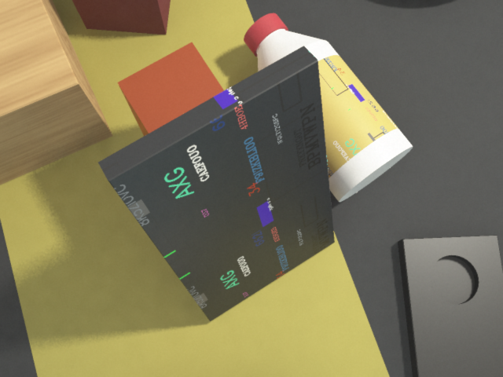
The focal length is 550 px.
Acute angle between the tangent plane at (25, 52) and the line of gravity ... 90°
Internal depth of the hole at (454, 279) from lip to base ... 7 mm
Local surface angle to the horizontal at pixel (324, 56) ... 24°
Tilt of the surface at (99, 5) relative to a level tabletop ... 90°
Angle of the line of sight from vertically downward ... 14°
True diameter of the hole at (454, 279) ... 33 mm
